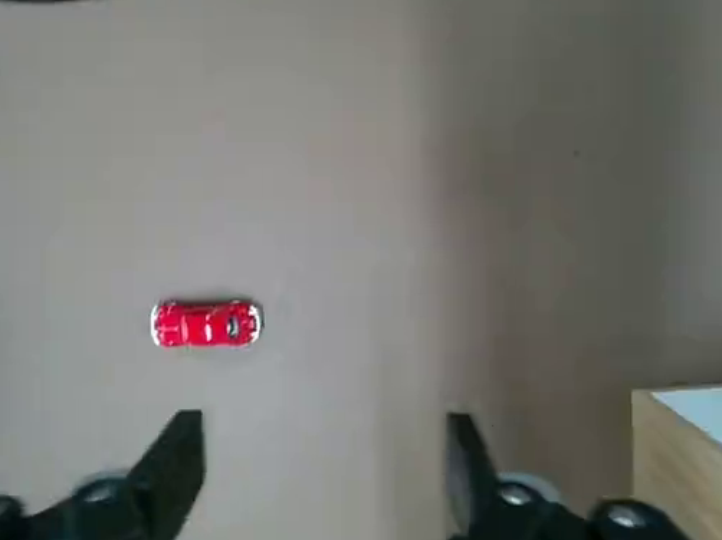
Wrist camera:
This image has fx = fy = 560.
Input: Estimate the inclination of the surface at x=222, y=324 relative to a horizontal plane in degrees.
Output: 7°
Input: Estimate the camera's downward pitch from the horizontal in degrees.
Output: 82°
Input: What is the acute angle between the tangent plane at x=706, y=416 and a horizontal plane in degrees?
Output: 89°
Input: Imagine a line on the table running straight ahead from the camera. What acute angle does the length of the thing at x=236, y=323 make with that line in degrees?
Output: 84°
